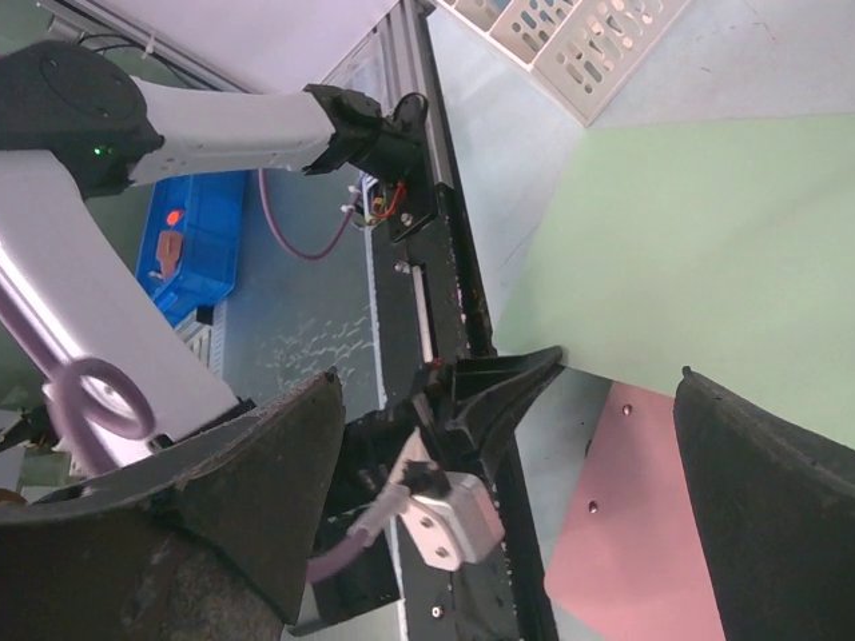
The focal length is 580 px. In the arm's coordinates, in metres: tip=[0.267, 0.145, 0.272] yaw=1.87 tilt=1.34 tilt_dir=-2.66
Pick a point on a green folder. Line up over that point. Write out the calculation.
Green folder: at (755, 250)
Going straight down, the gripper lands at: (775, 478)
Error right in the image ≈ 0.012 m, after correcting for the viewing angle (in raw pixels, the point is left of the landing spot)
Error up in the image ≈ 0.149 m
Image right, in the arm's axes = (cos(yaw), sin(yaw)) = (cos(1.87), sin(1.87)) = (-0.295, 0.956)
Image up, in the arm's axes = (-sin(yaw), cos(yaw)) = (-0.956, -0.295)
Move = error right · image right + error up · image up = 0.012 · (-0.295, 0.956) + 0.149 · (-0.956, -0.295) = (-0.146, -0.032) m
New position = tip + move = (0.267, 0.145) + (-0.146, -0.032) = (0.121, 0.113) m
Length of the move = √((-0.146)² + (-0.032)²) = 0.149 m
Lined up before moving (within 0.02 m)? 0.149 ≥ 0.02, so no
